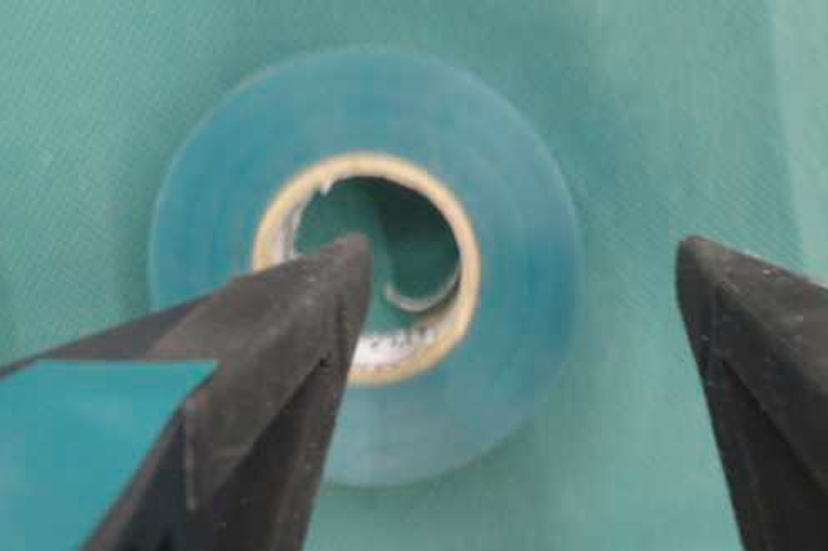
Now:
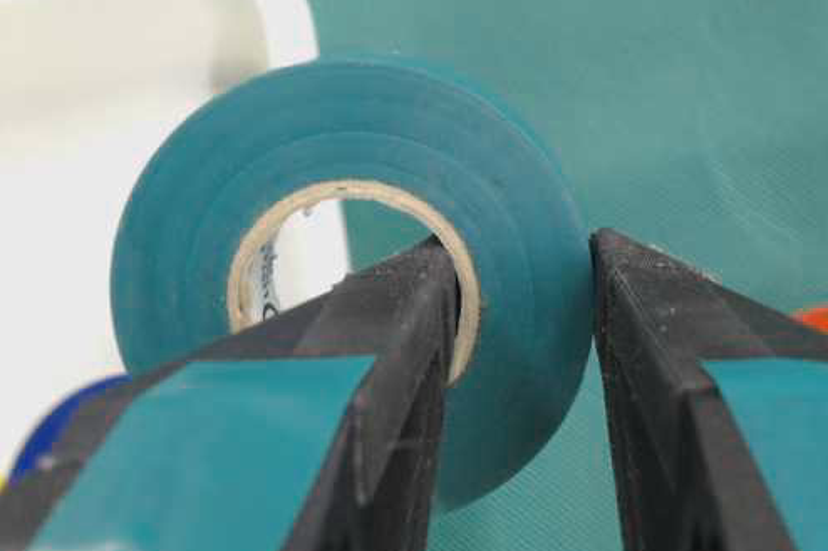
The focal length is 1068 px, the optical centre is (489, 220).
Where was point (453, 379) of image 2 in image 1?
moved
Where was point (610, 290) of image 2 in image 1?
on the gripper
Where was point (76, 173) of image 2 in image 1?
out of view
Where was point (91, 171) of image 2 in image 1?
out of view
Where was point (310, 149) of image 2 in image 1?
moved
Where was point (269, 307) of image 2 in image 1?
moved
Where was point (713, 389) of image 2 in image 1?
on the gripper
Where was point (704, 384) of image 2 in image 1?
on the gripper
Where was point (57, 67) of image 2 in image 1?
out of view
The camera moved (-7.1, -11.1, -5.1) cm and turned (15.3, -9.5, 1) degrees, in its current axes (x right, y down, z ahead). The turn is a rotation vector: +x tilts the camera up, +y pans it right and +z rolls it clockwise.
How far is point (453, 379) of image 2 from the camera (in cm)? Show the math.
In image 1: it moved, so can't triangulate
Estimated depth ≈ 14.2 cm
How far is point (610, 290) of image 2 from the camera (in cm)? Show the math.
In image 1: it moves with the camera, so can't triangulate
Estimated depth ≈ 12.9 cm
